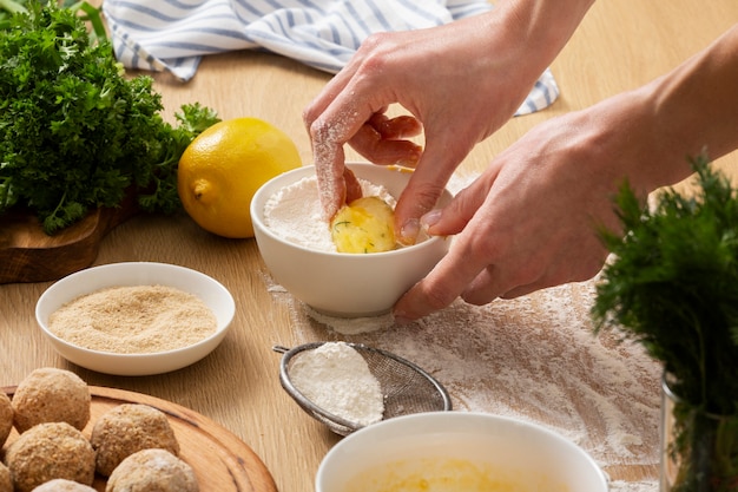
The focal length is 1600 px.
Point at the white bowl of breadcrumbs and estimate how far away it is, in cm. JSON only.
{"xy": [134, 316], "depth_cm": 87.0}
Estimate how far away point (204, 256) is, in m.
0.969
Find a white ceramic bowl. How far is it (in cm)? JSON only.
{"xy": [343, 269], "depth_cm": 86.1}
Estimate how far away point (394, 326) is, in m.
0.889
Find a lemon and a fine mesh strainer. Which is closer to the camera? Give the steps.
Lemon: pixel (231, 172), depth ~ 95.5 cm
Fine mesh strainer: pixel (388, 375), depth ~ 82.4 cm
Comparison: 82.4 < 95.5
Closer to the camera: fine mesh strainer
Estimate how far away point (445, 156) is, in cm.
89.2
